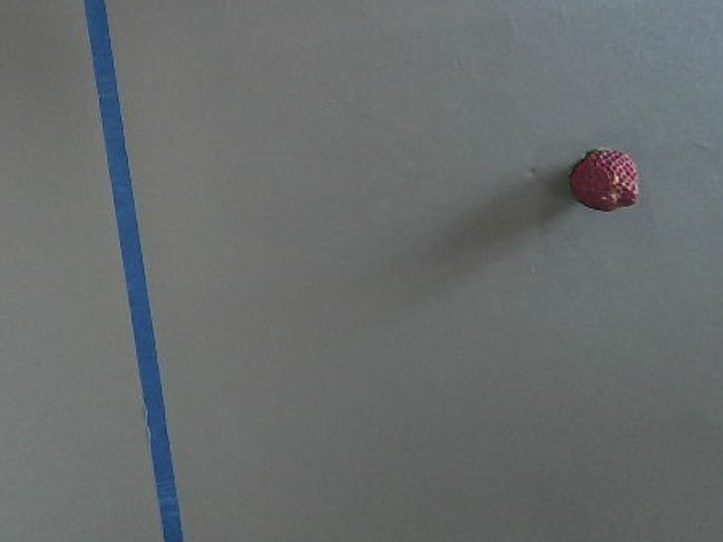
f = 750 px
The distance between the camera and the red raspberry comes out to 35.4 centimeters.
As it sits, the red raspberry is 3.3 centimeters tall.
